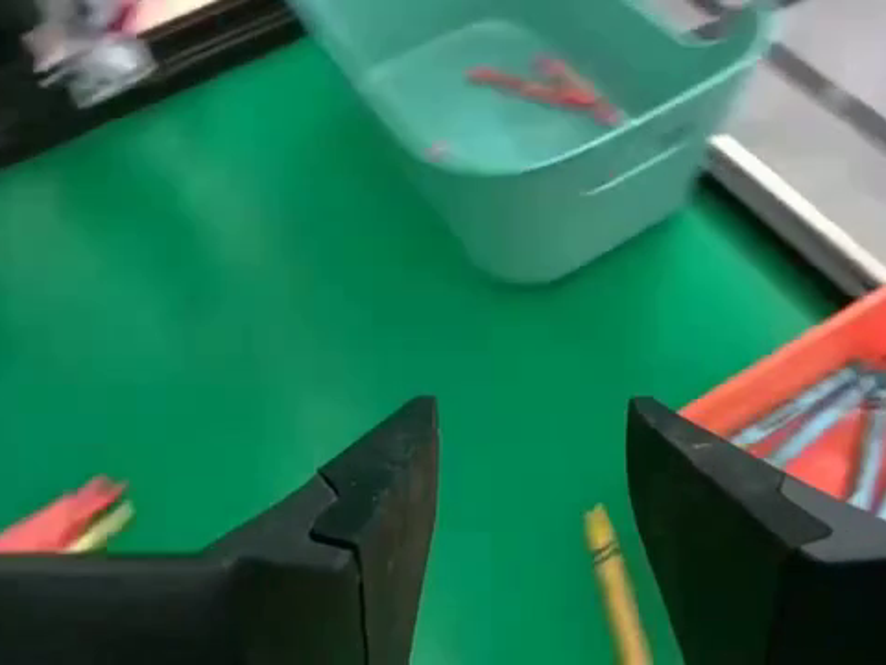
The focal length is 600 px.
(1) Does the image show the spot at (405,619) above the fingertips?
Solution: No.
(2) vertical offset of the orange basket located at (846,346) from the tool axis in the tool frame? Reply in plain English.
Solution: The up/down move of the end effector in its own frame that lines it up with the orange basket located at (846,346) is 52 mm down.
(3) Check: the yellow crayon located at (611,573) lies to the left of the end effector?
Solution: No
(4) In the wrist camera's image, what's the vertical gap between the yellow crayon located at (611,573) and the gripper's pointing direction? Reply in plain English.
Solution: In the end effector frame, the vertical misalignment between the approach axis and the yellow crayon located at (611,573) is 141 mm down.
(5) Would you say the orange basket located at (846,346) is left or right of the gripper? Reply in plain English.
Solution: For alignment with the orange basket located at (846,346), the direction of travel is right.
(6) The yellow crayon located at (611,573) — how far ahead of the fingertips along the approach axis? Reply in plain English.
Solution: For the fingertips to be even with the yellow crayon located at (611,573), the arm must advance 116 mm.
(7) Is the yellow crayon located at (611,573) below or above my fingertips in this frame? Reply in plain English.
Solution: In the frame, the yellow crayon located at (611,573) is below the fingertips.
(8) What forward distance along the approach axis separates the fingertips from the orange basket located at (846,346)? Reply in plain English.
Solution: The remaining forward travel before the fingers are even with the orange basket located at (846,346) is 168 mm.
